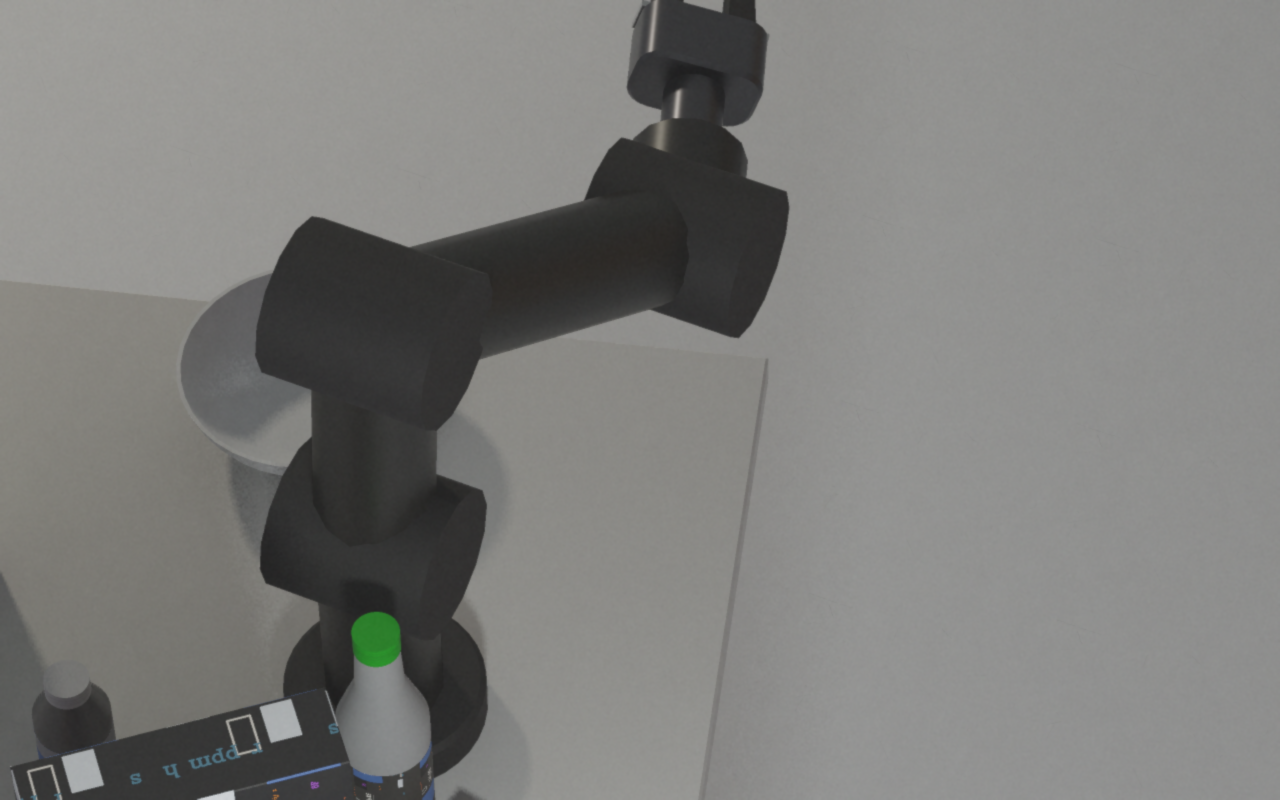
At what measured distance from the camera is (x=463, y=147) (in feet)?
15.299

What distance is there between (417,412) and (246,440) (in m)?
0.485

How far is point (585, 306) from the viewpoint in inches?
129.46

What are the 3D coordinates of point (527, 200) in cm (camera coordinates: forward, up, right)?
(462.5, 17.6, -9.9)

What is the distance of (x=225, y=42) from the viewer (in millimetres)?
4741

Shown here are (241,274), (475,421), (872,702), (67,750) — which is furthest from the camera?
(241,274)

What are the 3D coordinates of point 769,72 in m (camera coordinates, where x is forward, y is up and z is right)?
(4.716, 0.295, 0.117)

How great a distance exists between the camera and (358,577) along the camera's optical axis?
10.787 ft

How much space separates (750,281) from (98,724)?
0.509 metres

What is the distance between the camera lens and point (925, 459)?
4447mm

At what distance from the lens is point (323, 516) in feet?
10.777

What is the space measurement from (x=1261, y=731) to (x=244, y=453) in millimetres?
1060

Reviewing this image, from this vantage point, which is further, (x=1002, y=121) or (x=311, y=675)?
(x=1002, y=121)

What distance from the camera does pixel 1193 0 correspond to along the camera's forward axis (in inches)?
187.66

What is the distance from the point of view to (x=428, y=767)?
3343 mm

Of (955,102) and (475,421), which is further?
(955,102)

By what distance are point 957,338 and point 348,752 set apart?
4.362ft

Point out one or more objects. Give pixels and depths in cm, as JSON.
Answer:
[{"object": "bottle", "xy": [385, 718], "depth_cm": 328.3}]
